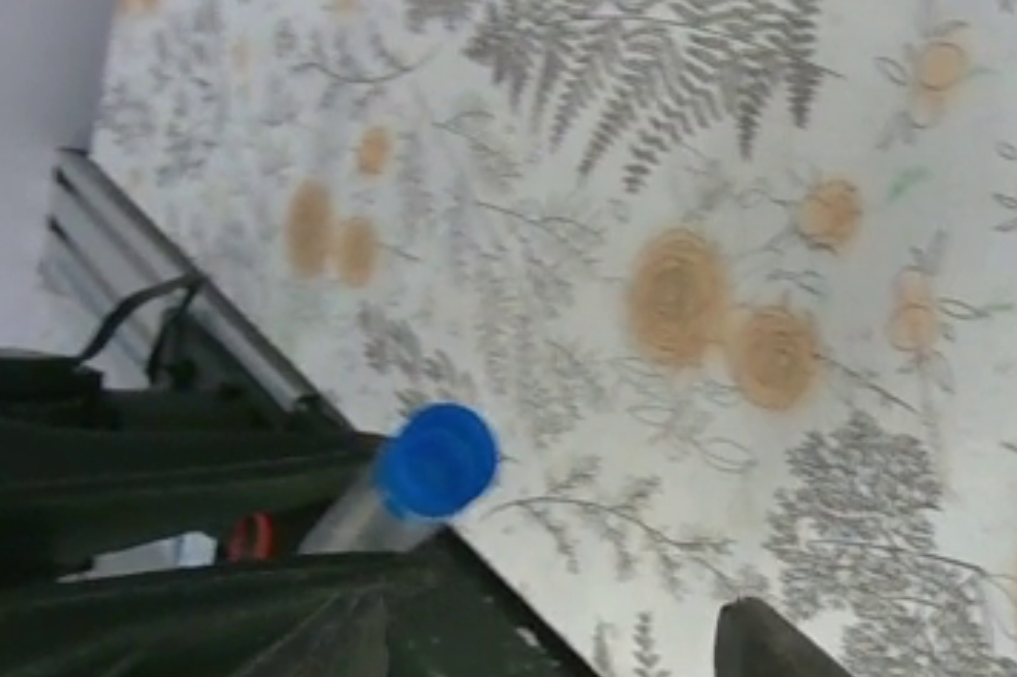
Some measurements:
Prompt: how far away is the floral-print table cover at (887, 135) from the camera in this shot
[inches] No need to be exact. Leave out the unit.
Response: 12

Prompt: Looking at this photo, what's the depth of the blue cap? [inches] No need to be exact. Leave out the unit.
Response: 6

